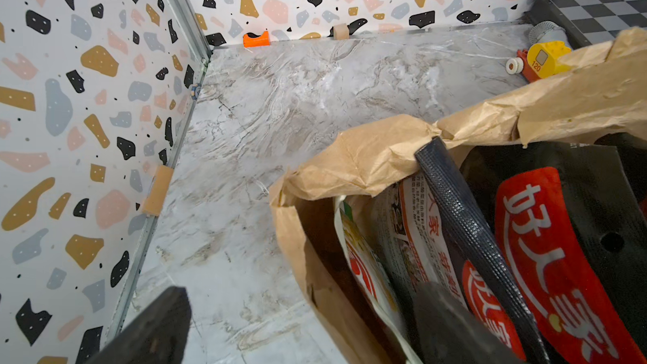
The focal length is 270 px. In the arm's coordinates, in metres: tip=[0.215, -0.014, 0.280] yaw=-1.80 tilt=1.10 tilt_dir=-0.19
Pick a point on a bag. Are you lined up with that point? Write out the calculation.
Bag: at (622, 90)
Going straight down, the gripper lands at: (324, 339)
Error right in the image ≈ 0.156 m
Error up in the image ≈ 0.081 m
Image right, in the arm's axes = (cos(yaw), sin(yaw)) = (cos(-1.80), sin(-1.80)) = (-0.227, -0.974)
Image up, in the arm's axes = (-sin(yaw), cos(yaw)) = (0.974, -0.227)
Move = error right * image right + error up * image up = 0.156 * (-0.227, -0.974) + 0.081 * (0.974, -0.227) = (0.043, -0.170) m
Goal = tip + move = (0.215, -0.014) + (0.043, -0.170) = (0.258, -0.184) m
Distance to move = sqrt(0.043^2 + (-0.170)^2) = 0.175 m
Lined up (within 0.02 m)? 0.175 >= 0.02, so no
